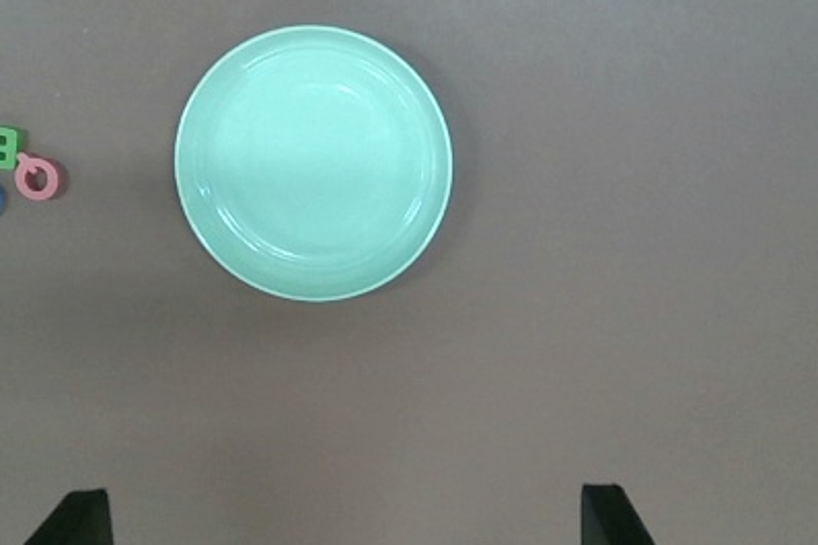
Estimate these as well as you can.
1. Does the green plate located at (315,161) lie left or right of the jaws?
Left.
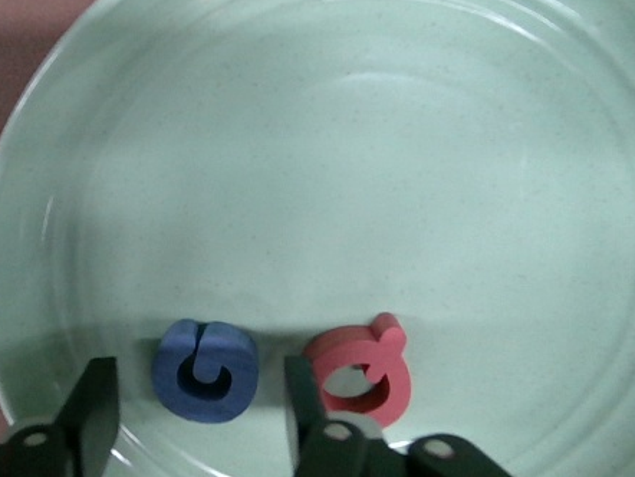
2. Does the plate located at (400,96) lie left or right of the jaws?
Right.
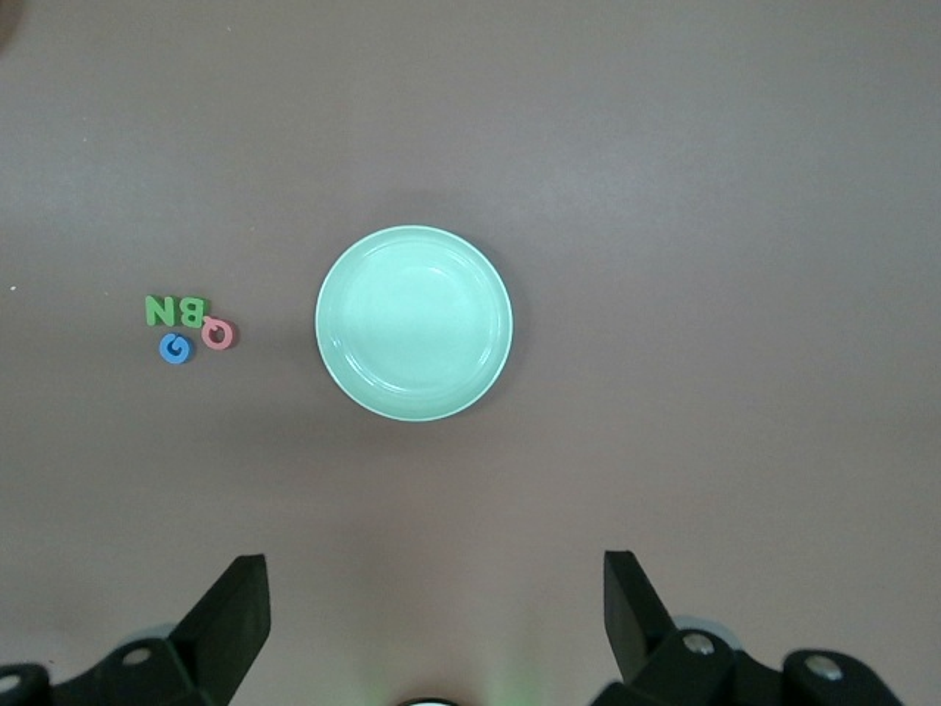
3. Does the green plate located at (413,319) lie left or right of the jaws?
Left.
